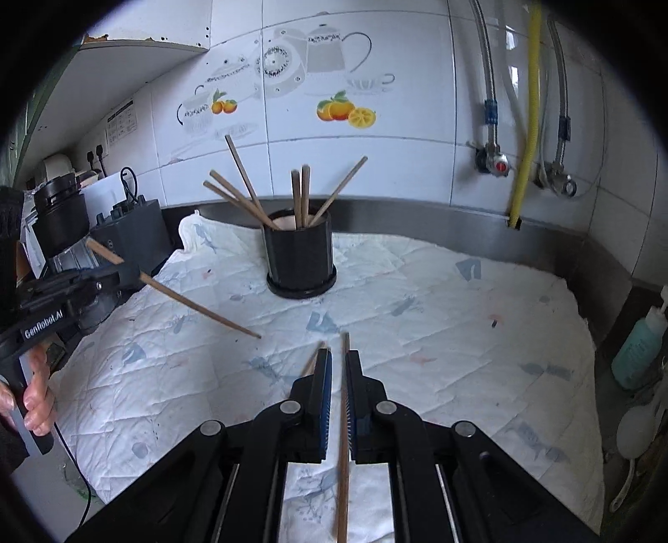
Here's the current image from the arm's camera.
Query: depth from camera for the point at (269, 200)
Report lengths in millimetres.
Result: 457
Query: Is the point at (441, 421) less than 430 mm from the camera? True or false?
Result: True
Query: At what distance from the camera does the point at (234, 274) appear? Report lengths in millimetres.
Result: 447
